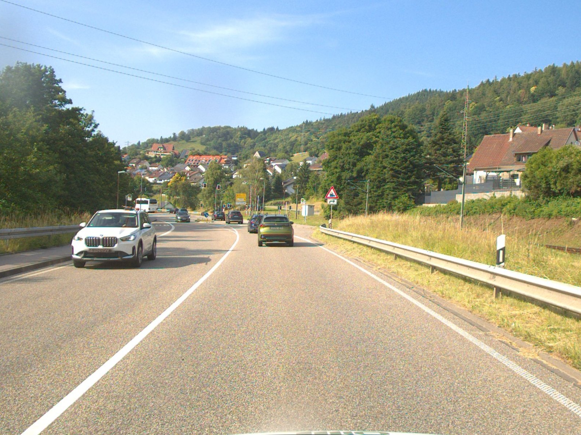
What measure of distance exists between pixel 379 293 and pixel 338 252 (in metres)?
11.9

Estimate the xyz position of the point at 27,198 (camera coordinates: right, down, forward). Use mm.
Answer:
(-12954, -907, 29411)

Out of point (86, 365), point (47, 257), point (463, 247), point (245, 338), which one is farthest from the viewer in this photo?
point (47, 257)

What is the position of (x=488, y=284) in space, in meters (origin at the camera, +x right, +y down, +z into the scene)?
(3.50, 1.13, 10.22)

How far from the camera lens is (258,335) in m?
7.53

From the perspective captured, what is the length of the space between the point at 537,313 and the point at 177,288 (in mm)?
7150

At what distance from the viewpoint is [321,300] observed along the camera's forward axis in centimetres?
1052

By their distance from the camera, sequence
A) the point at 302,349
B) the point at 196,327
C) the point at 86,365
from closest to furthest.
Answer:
the point at 86,365, the point at 302,349, the point at 196,327

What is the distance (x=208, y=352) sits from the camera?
668 cm

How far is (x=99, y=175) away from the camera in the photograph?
211 ft

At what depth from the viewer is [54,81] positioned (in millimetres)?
57684

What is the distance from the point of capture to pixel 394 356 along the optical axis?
639 cm

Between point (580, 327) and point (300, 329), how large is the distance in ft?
11.3

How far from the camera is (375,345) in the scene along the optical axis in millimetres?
6882

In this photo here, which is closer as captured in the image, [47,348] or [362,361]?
[362,361]

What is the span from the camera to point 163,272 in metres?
15.5

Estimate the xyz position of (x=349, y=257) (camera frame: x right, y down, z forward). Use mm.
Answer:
(2121, 1368, 21096)

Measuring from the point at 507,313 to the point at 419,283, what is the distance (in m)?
4.41

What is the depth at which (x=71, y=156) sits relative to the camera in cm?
5015

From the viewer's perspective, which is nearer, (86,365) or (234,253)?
(86,365)

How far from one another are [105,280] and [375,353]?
880cm

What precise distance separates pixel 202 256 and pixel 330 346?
15.3 m

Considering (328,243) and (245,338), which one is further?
(328,243)
